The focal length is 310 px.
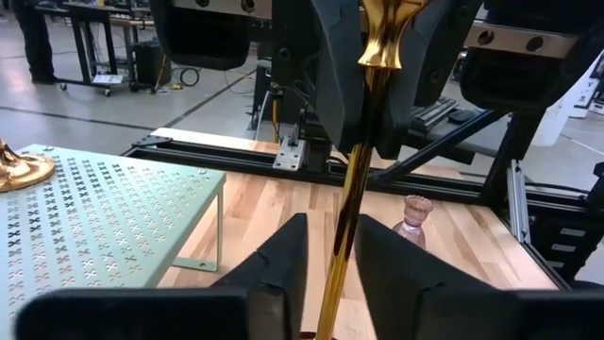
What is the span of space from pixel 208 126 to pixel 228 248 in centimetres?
277.4

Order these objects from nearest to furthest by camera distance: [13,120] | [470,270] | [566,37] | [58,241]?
[566,37] → [58,241] → [470,270] → [13,120]

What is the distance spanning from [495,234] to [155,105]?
11.639 ft

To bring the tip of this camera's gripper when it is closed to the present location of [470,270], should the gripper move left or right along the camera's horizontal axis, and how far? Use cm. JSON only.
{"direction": "right", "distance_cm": 23.7}

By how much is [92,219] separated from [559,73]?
1.069 feet

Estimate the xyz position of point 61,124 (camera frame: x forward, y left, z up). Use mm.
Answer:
(2574, 2071, 418)

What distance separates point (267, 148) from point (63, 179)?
0.473m

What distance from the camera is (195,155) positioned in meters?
0.640

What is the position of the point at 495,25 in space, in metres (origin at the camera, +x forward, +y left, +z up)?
(0.134, -0.085, 0.065)

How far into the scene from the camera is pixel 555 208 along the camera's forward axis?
0.583m

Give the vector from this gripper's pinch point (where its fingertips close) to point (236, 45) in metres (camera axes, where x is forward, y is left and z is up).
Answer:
(0.042, 0.044, 0.082)

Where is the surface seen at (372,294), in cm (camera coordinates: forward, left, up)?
(8.6, -1.9, -3.4)

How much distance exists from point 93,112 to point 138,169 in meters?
3.185

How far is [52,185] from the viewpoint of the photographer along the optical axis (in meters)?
0.281

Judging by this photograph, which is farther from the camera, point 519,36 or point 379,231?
point 519,36

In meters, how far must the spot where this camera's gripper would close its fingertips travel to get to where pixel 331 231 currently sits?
0.408

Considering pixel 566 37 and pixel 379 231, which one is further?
pixel 566 37

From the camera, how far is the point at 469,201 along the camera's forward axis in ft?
1.999

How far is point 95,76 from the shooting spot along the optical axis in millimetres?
3446

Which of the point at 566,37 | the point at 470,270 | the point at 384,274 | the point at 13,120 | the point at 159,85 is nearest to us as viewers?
the point at 384,274

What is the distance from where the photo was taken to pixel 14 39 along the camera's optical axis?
14.044 ft

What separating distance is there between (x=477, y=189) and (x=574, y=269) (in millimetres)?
264

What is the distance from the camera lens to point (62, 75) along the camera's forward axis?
136.85 inches

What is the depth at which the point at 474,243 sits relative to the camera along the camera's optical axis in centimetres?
50.8

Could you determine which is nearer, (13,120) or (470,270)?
(470,270)

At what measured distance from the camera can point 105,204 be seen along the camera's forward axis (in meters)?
0.270

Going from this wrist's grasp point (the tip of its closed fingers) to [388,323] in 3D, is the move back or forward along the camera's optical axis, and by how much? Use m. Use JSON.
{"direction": "back", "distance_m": 0.034}
